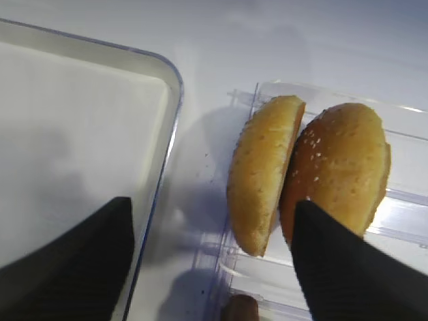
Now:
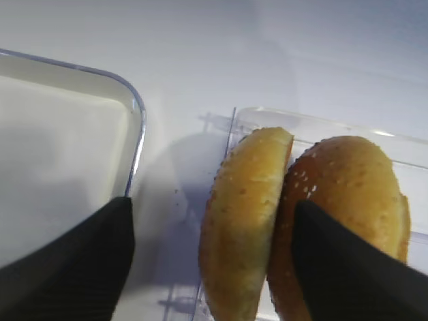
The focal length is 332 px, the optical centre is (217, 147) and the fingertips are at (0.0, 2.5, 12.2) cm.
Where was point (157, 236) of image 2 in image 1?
[190, 193]
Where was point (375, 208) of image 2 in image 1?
[363, 152]
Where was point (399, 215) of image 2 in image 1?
[383, 157]
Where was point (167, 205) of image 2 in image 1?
[199, 166]
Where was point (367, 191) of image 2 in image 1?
[358, 139]
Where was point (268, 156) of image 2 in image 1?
[282, 113]
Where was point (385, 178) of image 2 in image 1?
[374, 130]
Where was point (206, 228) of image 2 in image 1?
[233, 168]
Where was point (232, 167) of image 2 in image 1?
[254, 123]
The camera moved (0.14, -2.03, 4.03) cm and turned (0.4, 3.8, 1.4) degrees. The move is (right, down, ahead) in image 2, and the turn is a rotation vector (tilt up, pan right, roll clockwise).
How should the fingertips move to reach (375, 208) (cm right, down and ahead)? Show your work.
In image 1: (363, 152)
Lens distortion: small
With the camera's turn undone = (363, 152) rotated by (-0.4, -3.8, -1.4) degrees = (338, 151)
Shift in y = 151 - 208 = -57 px
Pixels from centre = 151 - 147 = 4 px
Depth = (focal length · move down - pixels from centre · move ahead) / shift = (332 · (-2.03) - 4 · 4.03) / (-57) = (-673.96 - 16.12) / (-57) = -690.08 / (-57) = 12.1 cm
Right of the camera = (x - centre x) · depth / focal length = (375 - 217) · 12.1 / 332 = 5.8 cm
Down from the camera = (y - centre y) · depth / focal length = (208 - 147) · 12.1 / 332 = 2.2 cm
From the fingertips = (right, down, depth) - fingertips = (5.8, 2.2, 12.1) - (0.0, 2.5, 12.2) = (5.8, -0.3, -0.1) cm
If I closed now, would that point be between the fingertips? no
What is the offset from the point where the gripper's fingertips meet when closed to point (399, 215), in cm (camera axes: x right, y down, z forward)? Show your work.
In image 1: (383, 157)
Lens distortion: small
With the camera's turn undone = (383, 157) rotated by (-0.4, -3.8, -1.4) degrees = (357, 155)
Shift in y = 155 - 215 = -60 px
Pixels from centre = 155 - 147 = 8 px
Depth = (focal length · move down - pixels from centre · move ahead) / shift = (332 · (-2.03) - 8 · 4.03) / (-60) = (-673.96 - 32.24) / (-60) = -706.2 / (-60) = 11.8 cm
Right of the camera = (x - centre x) · depth / focal length = (399 - 217) · 11.8 / 332 = 6.5 cm
Down from the camera = (y - centre y) · depth / focal length = (215 - 147) · 11.8 / 332 = 2.4 cm
From the fingertips = (right, down, depth) - fingertips = (6.5, 2.4, 11.8) - (0.0, 2.5, 12.2) = (6.5, -0.1, -0.4) cm
If I closed now, would that point be between the fingertips? no
